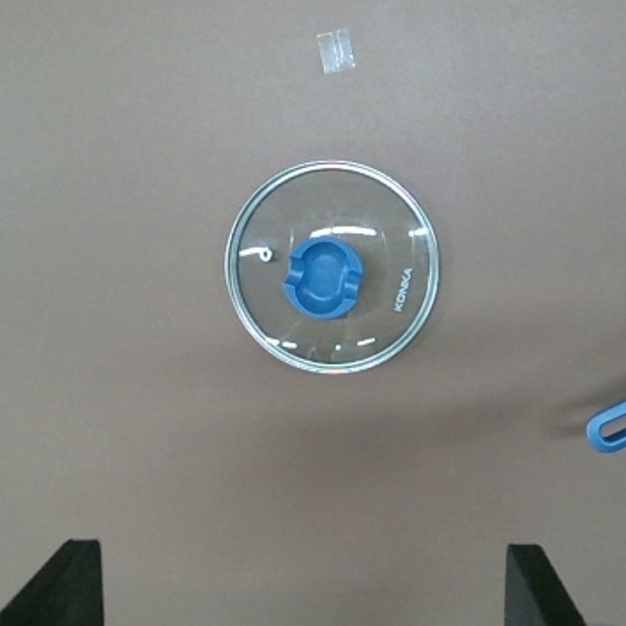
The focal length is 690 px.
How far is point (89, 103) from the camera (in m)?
0.543
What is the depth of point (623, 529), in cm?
56.5
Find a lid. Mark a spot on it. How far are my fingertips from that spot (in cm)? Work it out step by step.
Where the fingertips would meet: pixel (307, 556), depth ≈ 16.4 cm
Lid: pixel (331, 246), depth ≈ 49.6 cm
Forward = object depth - fingertip depth = 49.6 - 16.4 = 33.2 cm
Right of the fingertips ≈ -0.3 cm
Down from the fingertips ≈ -9.9 cm
Distance = √(forward² + right² + down²) = √(33.2² + (-0.3)² + (-9.9)²) = 34.6 cm
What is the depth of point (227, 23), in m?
0.524
